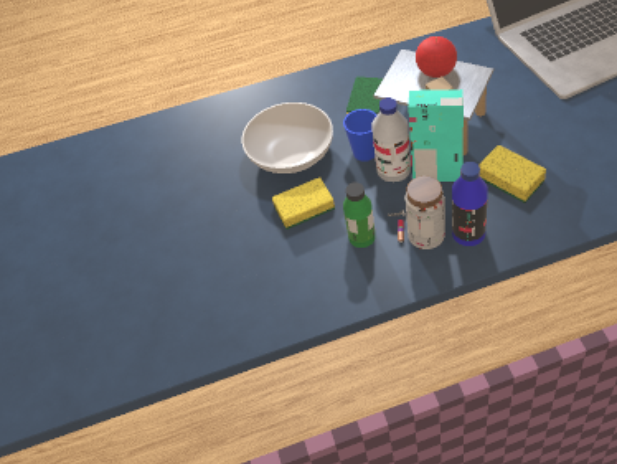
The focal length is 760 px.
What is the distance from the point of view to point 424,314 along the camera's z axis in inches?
90.84

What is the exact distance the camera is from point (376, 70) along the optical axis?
62.60 inches

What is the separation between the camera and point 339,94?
5.118ft

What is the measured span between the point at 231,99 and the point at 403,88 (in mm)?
393

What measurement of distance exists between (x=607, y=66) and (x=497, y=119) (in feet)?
0.873

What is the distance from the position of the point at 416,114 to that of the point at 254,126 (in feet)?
1.205

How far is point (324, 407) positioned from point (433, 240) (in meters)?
1.040

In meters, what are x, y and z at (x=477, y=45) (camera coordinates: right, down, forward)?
(0.362, -0.400, 1.594)

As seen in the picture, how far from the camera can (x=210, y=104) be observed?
1.595 metres

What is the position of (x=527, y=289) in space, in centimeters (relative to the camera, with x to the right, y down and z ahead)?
(66.8, 17.8, 230.3)

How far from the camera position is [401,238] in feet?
4.283

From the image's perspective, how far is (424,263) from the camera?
128.0 centimetres

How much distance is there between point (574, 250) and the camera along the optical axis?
126.2cm

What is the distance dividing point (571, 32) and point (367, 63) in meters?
0.443

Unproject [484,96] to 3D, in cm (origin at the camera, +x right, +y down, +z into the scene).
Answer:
(33.6, -25.8, 142.7)

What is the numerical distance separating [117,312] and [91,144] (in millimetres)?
420

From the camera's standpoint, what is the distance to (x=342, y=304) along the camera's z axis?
125.7 cm

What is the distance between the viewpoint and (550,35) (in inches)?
61.52
